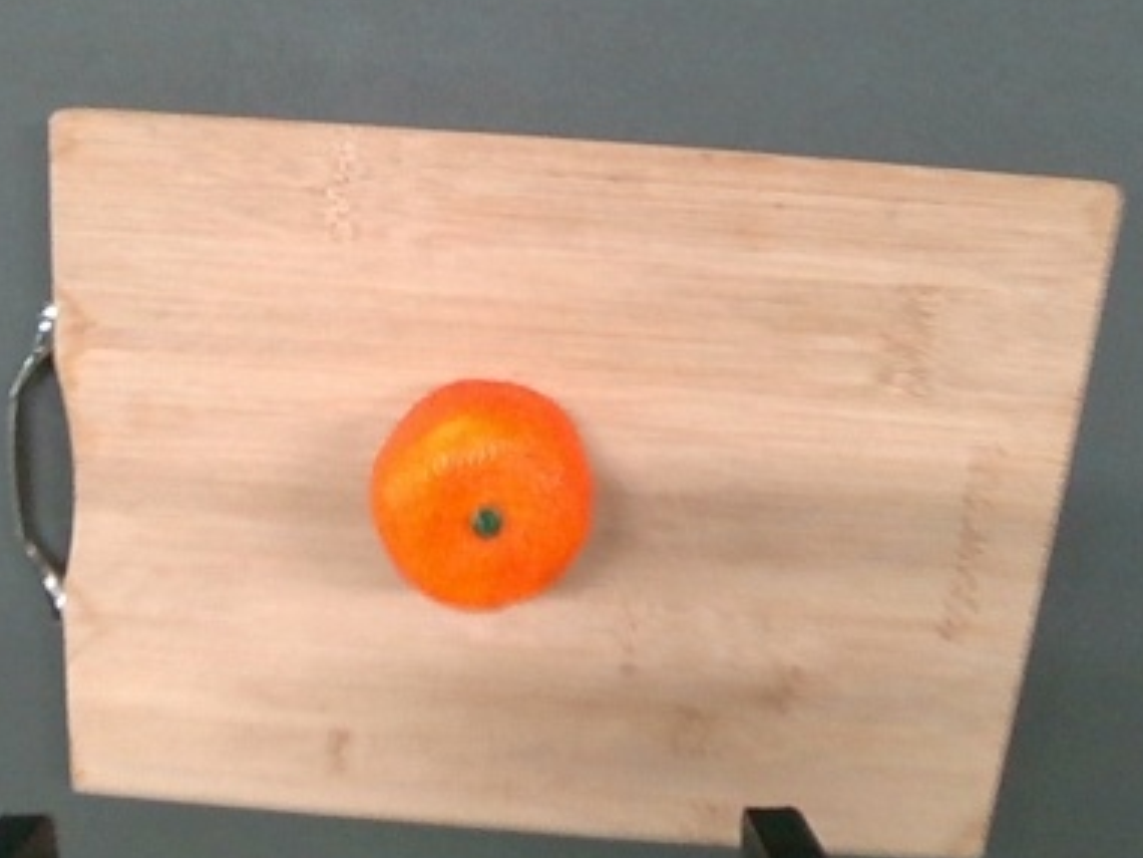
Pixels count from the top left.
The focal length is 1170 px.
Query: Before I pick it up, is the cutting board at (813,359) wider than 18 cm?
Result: yes
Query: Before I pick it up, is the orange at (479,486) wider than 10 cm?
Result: no
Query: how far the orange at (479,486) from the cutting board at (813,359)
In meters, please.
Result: 0.121 m
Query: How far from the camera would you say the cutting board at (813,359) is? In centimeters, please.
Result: 37.3 cm
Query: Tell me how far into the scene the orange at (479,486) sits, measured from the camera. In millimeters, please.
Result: 331 mm
